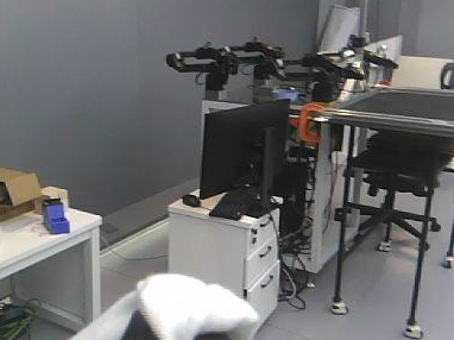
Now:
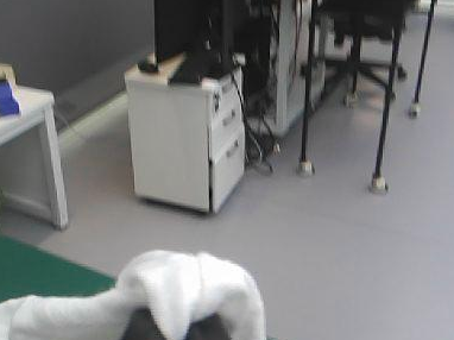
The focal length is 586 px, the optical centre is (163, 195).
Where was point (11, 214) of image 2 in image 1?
[45, 325]
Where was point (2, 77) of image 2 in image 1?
[57, 198]
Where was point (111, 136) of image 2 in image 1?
[148, 259]
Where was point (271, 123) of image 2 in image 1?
[306, 260]
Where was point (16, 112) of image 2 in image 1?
[66, 230]
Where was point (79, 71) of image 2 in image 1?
[124, 197]
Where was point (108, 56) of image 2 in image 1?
[152, 185]
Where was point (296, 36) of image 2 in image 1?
[331, 184]
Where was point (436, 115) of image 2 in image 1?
out of view
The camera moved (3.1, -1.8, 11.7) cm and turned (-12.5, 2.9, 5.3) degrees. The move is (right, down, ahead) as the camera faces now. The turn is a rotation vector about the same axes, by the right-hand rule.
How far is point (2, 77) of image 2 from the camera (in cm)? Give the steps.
Same point in image 1: (57, 198)
Lens distortion: small
With the camera's turn undone = (57, 198) rotated by (12.5, -2.9, -5.3) degrees = (18, 79)
Parallax in x = 18 - 2 = 16 px
Pixels from centre = 18 - 163 = -145 px
Depth = (focal length * move right - pixels from centre * move ahead) / parallax = (586 * 3.1 - (-145) * 11.7) / 16 = (1816.6 - (-1696.5)) / 16 = 3513.1 / 16 = 219.6 cm
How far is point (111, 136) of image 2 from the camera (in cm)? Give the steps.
Same point in image 1: (148, 259)
Lens distortion: small
With the camera's turn undone = (148, 259) rotated by (12.5, -2.9, -5.3) degrees = (118, 133)
Parallax in x = 118 - 111 = 7 px, too small to triangulate
Estimated depth ≈ 354.2 cm
